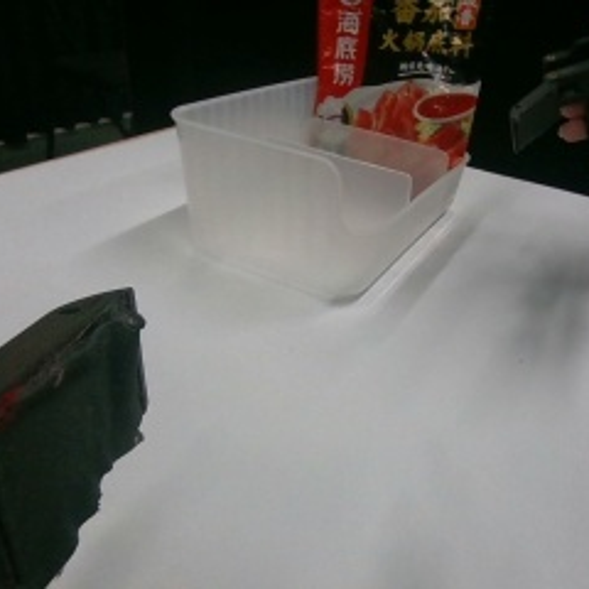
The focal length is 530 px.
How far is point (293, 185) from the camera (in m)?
0.296
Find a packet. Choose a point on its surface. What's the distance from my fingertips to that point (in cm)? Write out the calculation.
Where the fingertips would meet: pixel (394, 330), depth: about 11.4 cm
Packet: pixel (396, 79), depth: about 44.5 cm
Forward = object depth - fingertip depth = 44.5 - 11.4 = 33.1 cm
Right of the fingertips: about 3.0 cm
Down from the fingertips: about -18.8 cm
Straight-line distance = sqrt(forward^2 + right^2 + down^2) = sqrt(33.1^2 + 3.0^2 + (-18.8)^2) = 38.2 cm
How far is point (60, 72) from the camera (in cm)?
171.2
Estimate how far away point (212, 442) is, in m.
0.232
